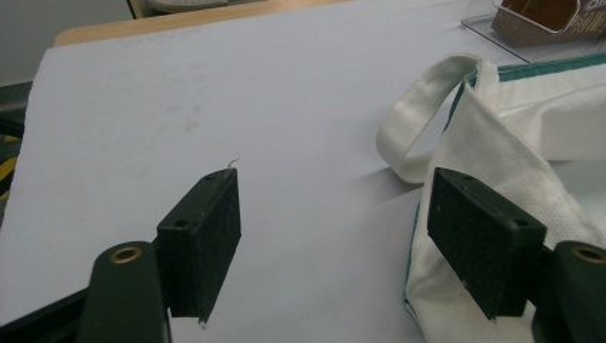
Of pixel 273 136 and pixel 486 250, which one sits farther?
pixel 273 136

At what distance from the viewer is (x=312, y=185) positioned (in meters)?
0.210

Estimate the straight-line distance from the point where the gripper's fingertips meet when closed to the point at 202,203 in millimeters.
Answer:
49

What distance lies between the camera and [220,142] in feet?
0.775

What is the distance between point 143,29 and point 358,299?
1.291 feet

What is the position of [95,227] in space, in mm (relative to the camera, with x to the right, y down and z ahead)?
(-126, 34, 186)

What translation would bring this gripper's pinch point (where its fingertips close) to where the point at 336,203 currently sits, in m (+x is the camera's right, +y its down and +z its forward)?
(0.012, 0.013, 0.087)

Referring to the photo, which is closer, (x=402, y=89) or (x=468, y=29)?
(x=402, y=89)

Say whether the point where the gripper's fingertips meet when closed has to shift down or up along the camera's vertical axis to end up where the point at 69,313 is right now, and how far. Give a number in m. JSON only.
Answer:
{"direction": "down", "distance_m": 0.020}

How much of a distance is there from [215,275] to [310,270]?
10.0cm

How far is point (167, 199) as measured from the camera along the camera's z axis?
0.201 m

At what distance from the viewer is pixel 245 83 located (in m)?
0.288

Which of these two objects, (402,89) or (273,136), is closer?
(273,136)

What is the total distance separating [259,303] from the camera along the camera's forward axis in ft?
0.520

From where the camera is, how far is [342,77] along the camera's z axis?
11.64 inches

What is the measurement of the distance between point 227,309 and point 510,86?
0.630ft

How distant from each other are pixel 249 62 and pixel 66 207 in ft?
0.664

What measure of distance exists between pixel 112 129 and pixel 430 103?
0.235 meters

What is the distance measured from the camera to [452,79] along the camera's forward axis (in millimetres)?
175

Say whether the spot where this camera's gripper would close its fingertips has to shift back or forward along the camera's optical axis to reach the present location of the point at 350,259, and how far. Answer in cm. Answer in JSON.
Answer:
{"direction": "forward", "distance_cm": 6.2}

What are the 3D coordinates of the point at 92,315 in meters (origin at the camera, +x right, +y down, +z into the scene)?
(-0.034, 0.023, 0.050)

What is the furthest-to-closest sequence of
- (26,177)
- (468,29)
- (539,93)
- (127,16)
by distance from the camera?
(127,16), (468,29), (26,177), (539,93)

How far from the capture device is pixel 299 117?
25.6cm

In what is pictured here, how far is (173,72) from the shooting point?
0.983 feet

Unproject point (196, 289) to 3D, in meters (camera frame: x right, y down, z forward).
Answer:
(-0.024, 0.026, 0.069)

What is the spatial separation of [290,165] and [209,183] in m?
0.132

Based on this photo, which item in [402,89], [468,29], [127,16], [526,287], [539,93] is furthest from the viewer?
[127,16]
